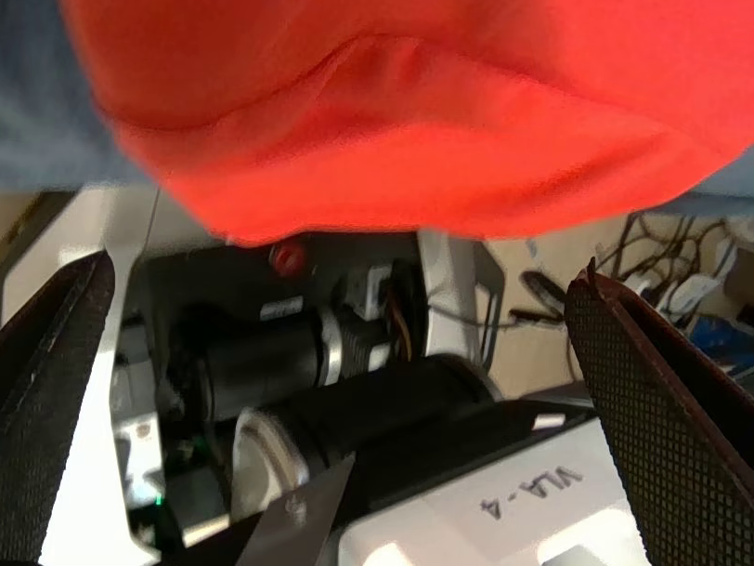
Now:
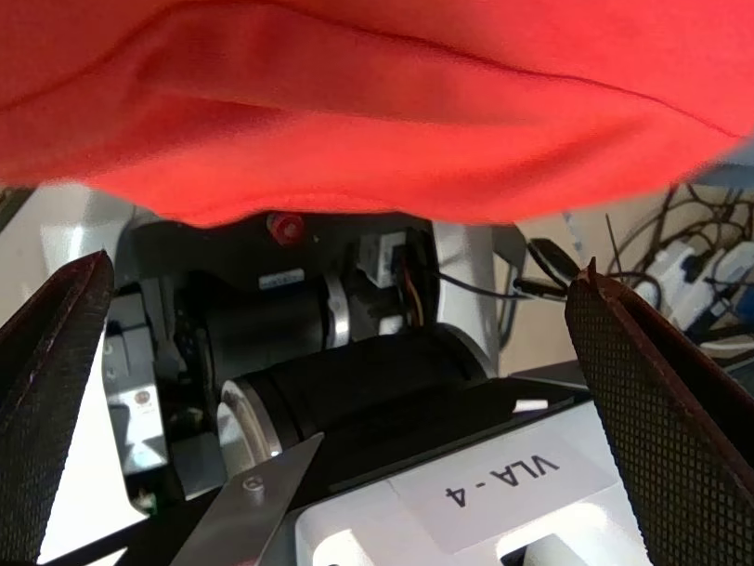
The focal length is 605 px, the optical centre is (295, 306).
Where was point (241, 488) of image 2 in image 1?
[284, 511]
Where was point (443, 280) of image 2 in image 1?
[431, 310]
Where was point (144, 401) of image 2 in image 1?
[144, 435]
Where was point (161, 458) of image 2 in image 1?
[159, 494]
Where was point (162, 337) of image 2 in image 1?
[159, 372]
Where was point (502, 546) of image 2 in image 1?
[541, 554]
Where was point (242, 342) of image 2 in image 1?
[242, 373]
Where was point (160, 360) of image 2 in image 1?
[159, 393]
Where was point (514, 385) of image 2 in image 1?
[528, 404]
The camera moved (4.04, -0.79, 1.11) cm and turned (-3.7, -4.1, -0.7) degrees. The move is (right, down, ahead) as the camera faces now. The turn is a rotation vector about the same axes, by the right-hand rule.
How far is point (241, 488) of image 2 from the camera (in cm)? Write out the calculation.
Match in image 1: (284, 511)
Lens distortion: small
Corrected for the turn = (284, 511) rotated by (3.7, 4.1, 0.7) degrees = (325, 469)
Shift in x = 325 - 241 = 84 px
Pixels from centre = 325 - 295 = 30 px
Depth = (focal length * move right - pixels from centre * move ahead) / shift = (605 * 4.04 - 30 * 1.11) / 84 = (2444.2 - 33.3) / 84 = 2410.9 / 84 = 28.7 cm
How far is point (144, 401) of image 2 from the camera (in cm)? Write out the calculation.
Match in image 1: (144, 435)
Lens distortion: small
Corrected for the turn = (144, 435) rotated by (3.7, 4.1, 0.7) degrees = (189, 391)
Shift in x = 189 - 144 = 45 px
Pixels from centre = 189 - 295 = -106 px
Depth = (focal length * move right - pixels from centre * move ahead) / shift = (605 * 4.04 - (-106) * 1.11) / 45 = (2444.2 - (-117.66)) / 45 = 2561.86 / 45 = 56.9 cm
